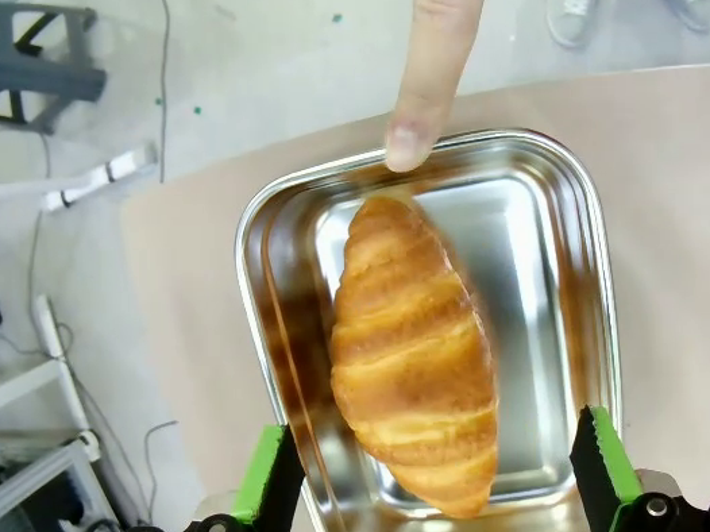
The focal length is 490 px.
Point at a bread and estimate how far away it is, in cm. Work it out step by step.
Position in the image: (412, 353)
Edges: (331, 357), (489, 351)
Span in the image = sqrt((489 - 331)^2 + (357 - 351)^2) = 158 px
Real span: about 6.1 cm
Depth = focal length * real span / span in the image = 490 * 6.1 / 158 = 18.9 cm
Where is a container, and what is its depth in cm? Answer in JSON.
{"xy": [270, 307], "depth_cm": 18.5}
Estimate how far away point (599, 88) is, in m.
0.18
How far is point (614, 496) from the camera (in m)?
0.10
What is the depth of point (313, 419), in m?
0.20
